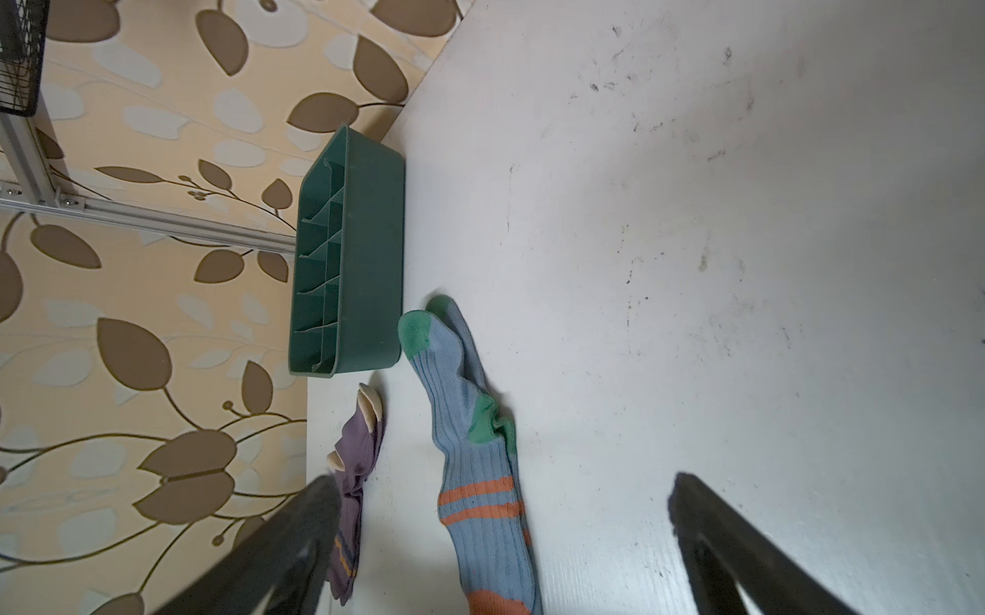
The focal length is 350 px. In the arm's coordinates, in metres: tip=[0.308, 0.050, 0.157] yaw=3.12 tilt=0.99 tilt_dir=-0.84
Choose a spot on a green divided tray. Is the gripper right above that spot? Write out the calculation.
Green divided tray: pixel (347, 302)
Spot straight below the gripper: (687, 430)
Error right in the picture ≈ -0.339 m
Error up in the picture ≈ 0.106 m
Picture right, in the arm's axes = (cos(yaw), sin(yaw)) = (cos(3.12), sin(3.12)) = (-1.000, 0.022)
Picture up, in the arm's axes = (-sin(yaw), cos(yaw)) = (-0.022, -1.000)
Move = error right * picture right + error up * picture up = -0.339 * (-1.000, 0.022) + 0.106 * (-0.022, -1.000) = (0.337, -0.113) m
Target = tip + move = (0.308, 0.050) + (0.337, -0.113) = (0.645, -0.063) m
Length of the move = sqrt(0.337^2 + (-0.113)^2) = 0.355 m
Lined up (within 0.02 m)? 0.355 >= 0.02, so no
